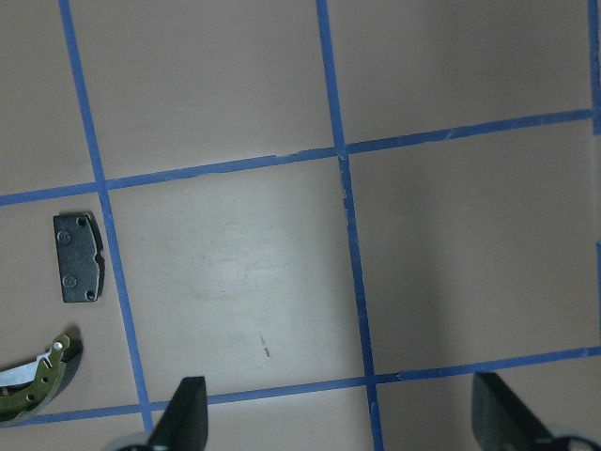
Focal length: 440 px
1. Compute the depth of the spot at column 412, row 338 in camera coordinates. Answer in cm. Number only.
44.7
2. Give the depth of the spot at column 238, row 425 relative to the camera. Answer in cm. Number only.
46.6
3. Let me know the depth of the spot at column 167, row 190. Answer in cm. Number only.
43.3
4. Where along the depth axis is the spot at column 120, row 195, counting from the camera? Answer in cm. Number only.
43.5
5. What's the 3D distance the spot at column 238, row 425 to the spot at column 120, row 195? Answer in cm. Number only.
27.0
